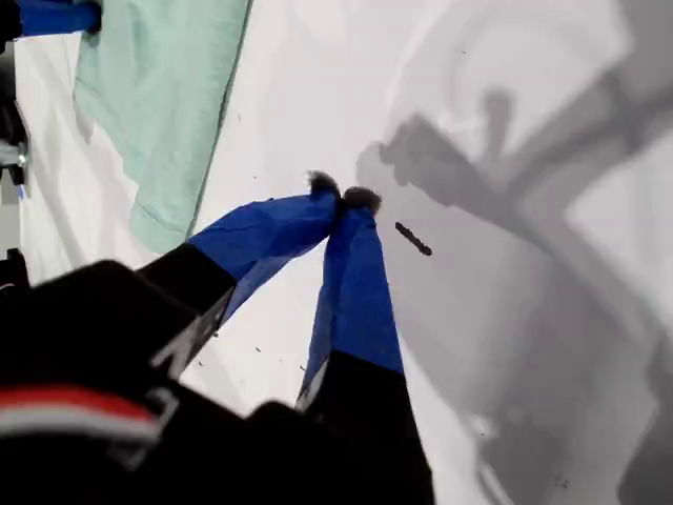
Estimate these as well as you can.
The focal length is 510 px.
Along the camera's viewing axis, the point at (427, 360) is 213 millimeters out.
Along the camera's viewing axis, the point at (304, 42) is 223 millimeters out.
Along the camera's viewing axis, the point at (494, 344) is 187 millimeters out.
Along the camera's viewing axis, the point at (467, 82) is 170 millimeters out.
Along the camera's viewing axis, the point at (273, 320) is 294 millimeters out.
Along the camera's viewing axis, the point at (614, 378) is 158 millimeters out.
